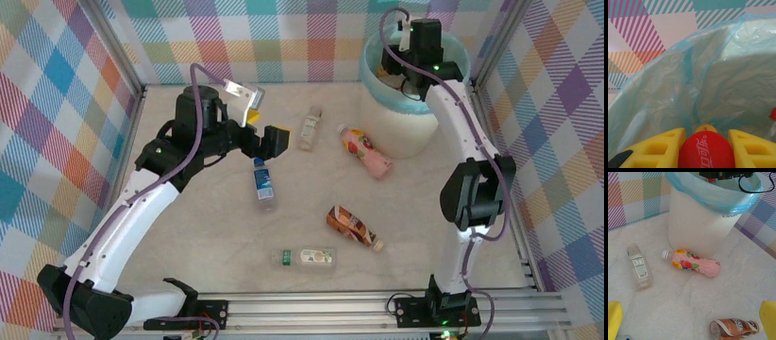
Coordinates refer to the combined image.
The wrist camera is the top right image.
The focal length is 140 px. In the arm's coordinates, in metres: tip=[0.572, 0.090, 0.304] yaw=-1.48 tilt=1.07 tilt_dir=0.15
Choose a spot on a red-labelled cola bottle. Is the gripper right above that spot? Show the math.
Red-labelled cola bottle: pixel (706, 151)
Going straight down, the gripper lands at: (707, 136)
Gap right in the image ≈ 0.001 m
Gap up in the image ≈ -0.012 m
Image right, in the arm's axes = (cos(yaw), sin(yaw)) = (cos(-1.48), sin(-1.48)) = (0.091, -0.996)
Image up, in the arm's axes = (-sin(yaw), cos(yaw)) = (0.996, 0.091)
Move = gap right × image right + gap up × image up = 0.001 × (0.091, -0.996) + (-0.012) × (0.996, 0.091) = (-0.012, -0.002) m
New position = tip + move = (0.572, 0.090) + (-0.012, -0.002) = (0.560, 0.088) m
Length of the move = √((-0.012)² + (-0.002)²) = 0.012 m
Lined up (within 0.02 m)? 0.012 < 0.02, so yes
